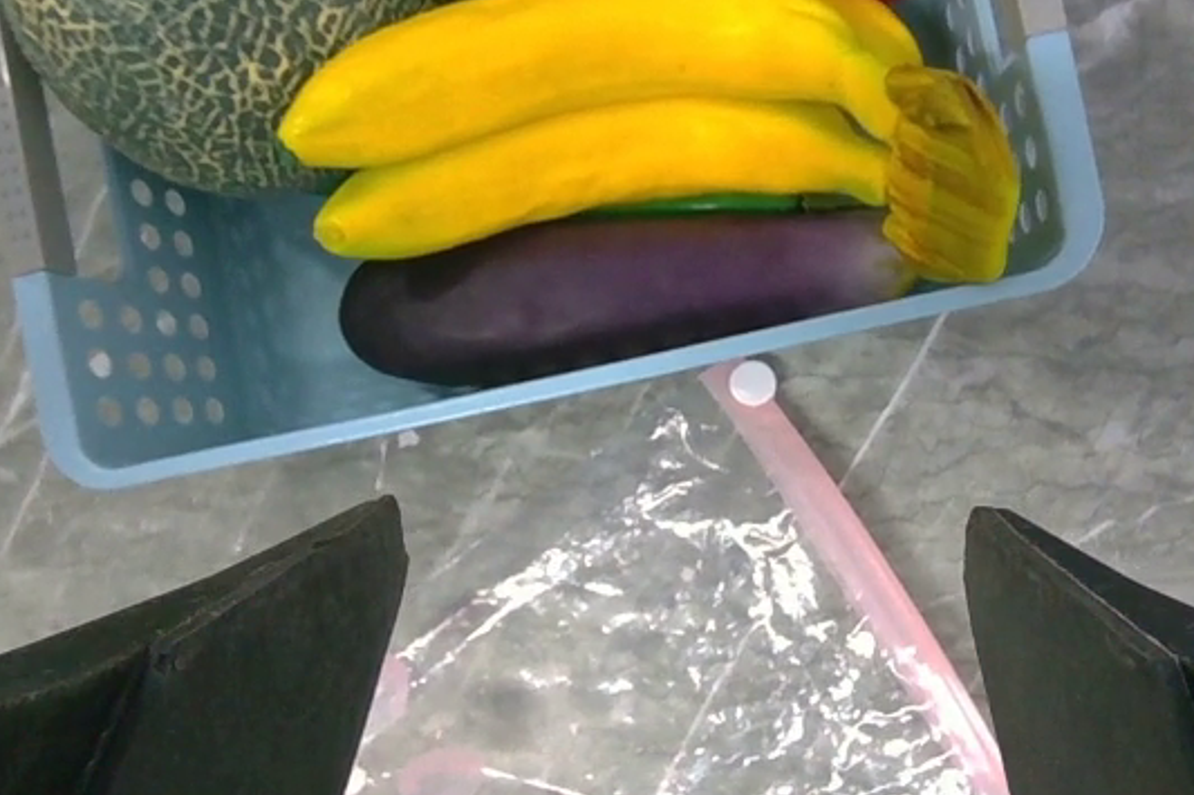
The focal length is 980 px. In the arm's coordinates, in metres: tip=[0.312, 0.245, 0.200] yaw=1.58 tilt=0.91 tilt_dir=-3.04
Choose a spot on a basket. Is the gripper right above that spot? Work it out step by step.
Basket: pixel (198, 375)
Spot straight below the gripper: (772, 476)
Gap right in the image ≈ -0.191 m
Gap up in the image ≈ 0.035 m
Image right, in the arm's axes = (cos(yaw), sin(yaw)) = (cos(1.58), sin(1.58)) = (-0.009, 1.000)
Image up, in the arm's axes = (-sin(yaw), cos(yaw)) = (-1.000, -0.009)
Move = gap right · image right + gap up · image up = -0.191 · (-0.009, 1.000) + 0.035 · (-1.000, -0.009) = (-0.033, -0.191) m
Target = tip + move = (0.312, 0.245) + (-0.033, -0.191) = (0.279, 0.054) m
Length of the move = √((-0.033)² + (-0.191)²) = 0.194 m
Lined up (within 0.02 m)? 0.194 ≥ 0.02, so no
